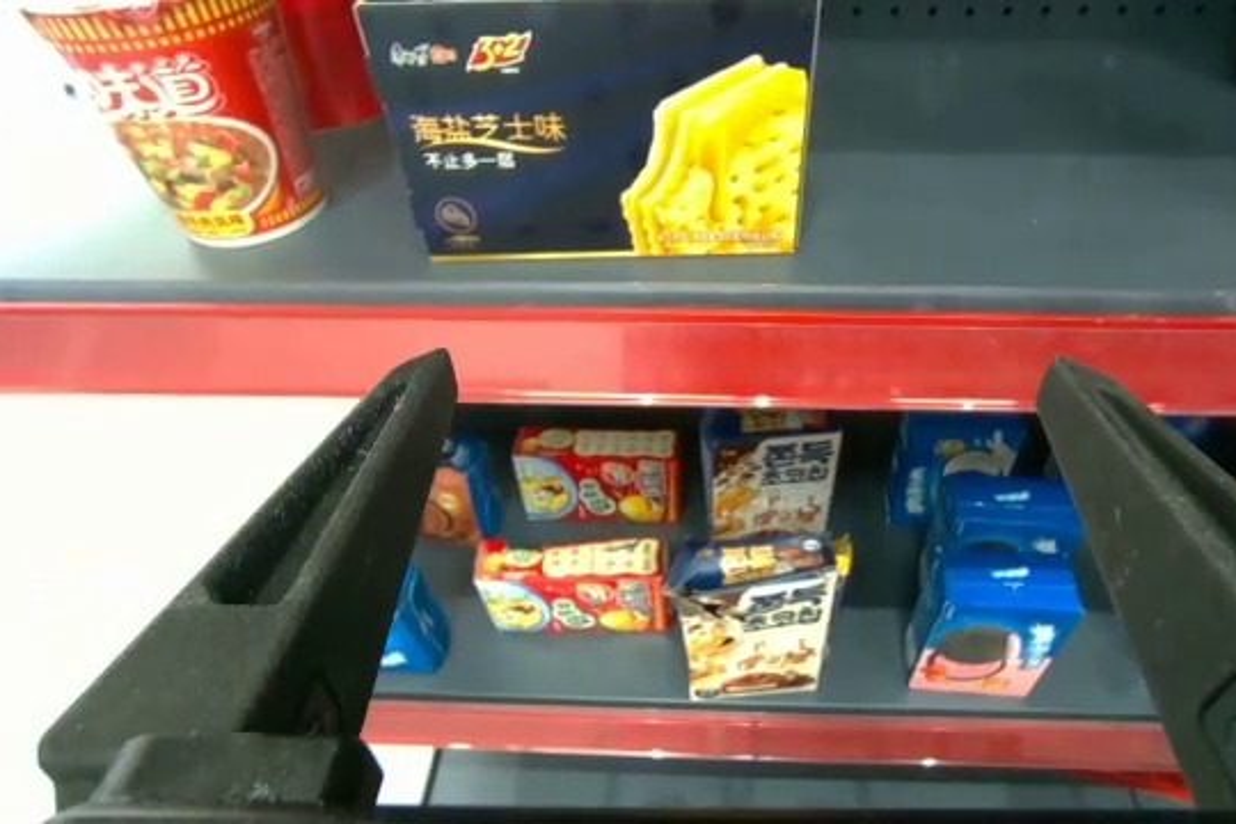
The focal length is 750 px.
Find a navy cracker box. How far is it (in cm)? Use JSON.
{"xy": [600, 117], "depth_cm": 27.8}
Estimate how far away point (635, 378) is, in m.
0.318
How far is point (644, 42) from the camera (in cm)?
25.8
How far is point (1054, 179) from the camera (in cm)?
36.4
